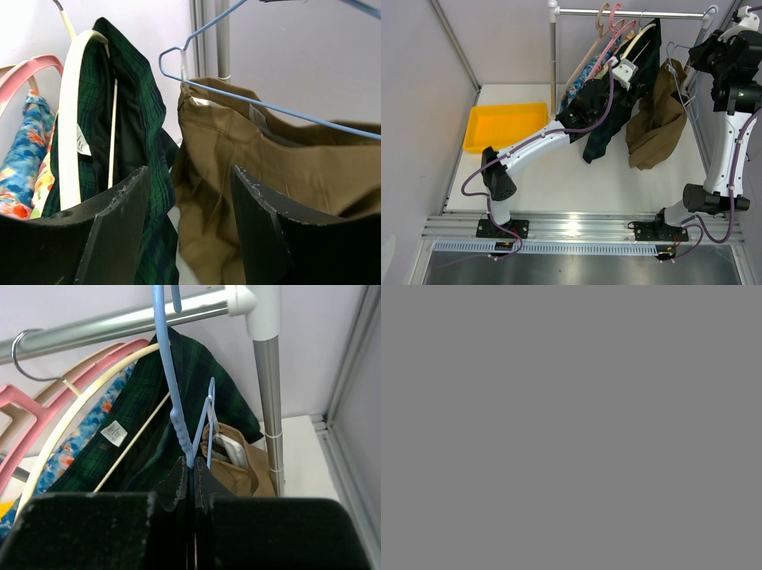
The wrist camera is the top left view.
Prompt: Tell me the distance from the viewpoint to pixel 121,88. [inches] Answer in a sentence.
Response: Seen from the camera, pixel 121,88 lies at a depth of 13.1 inches.

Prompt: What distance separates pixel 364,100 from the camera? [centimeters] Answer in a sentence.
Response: In camera coordinates, pixel 364,100 has a depth of 47.9 centimeters.

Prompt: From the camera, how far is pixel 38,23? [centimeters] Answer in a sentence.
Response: From where the picture was taken, pixel 38,23 is about 41.1 centimeters away.

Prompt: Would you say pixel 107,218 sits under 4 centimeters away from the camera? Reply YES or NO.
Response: NO

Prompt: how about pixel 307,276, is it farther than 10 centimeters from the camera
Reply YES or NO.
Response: NO

